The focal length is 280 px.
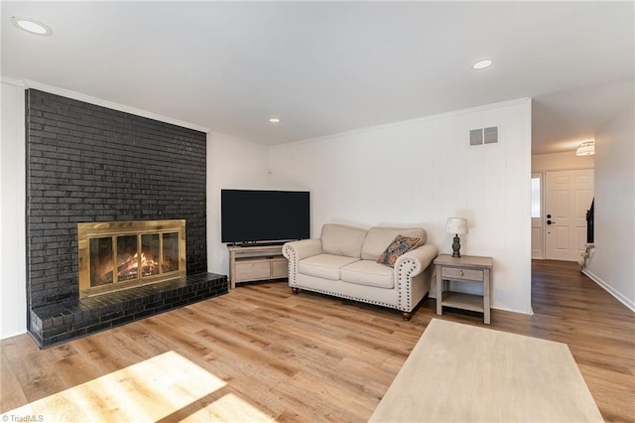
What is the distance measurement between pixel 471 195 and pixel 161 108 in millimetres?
3874

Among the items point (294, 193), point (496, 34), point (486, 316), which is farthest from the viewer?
point (294, 193)

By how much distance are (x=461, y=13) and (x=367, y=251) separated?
272 centimetres

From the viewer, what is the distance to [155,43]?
6.56ft

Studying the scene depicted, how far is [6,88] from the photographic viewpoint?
257cm

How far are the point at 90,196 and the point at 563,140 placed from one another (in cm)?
721

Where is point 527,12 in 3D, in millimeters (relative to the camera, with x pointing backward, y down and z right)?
(-1695, -1205, 1271)

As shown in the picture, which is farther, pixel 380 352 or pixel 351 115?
pixel 351 115

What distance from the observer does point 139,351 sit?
232cm

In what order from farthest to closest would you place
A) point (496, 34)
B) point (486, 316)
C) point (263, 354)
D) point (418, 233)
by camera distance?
point (418, 233), point (486, 316), point (263, 354), point (496, 34)

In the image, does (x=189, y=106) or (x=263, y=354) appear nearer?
(x=263, y=354)

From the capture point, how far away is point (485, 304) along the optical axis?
2.81 meters

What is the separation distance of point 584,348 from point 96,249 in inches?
188

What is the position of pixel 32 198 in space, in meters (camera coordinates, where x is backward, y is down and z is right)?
(-2.63, -0.13, -2.69)

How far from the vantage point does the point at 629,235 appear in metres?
3.27

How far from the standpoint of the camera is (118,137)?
3266mm

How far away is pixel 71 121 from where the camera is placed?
289 cm

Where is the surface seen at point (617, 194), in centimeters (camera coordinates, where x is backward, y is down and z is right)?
(-362, -22, 388)

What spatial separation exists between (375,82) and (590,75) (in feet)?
6.24

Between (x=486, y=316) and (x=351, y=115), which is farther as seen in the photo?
(x=351, y=115)

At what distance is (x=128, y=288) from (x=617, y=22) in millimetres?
4910

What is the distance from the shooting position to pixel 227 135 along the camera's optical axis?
4.57m

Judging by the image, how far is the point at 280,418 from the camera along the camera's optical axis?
157 centimetres
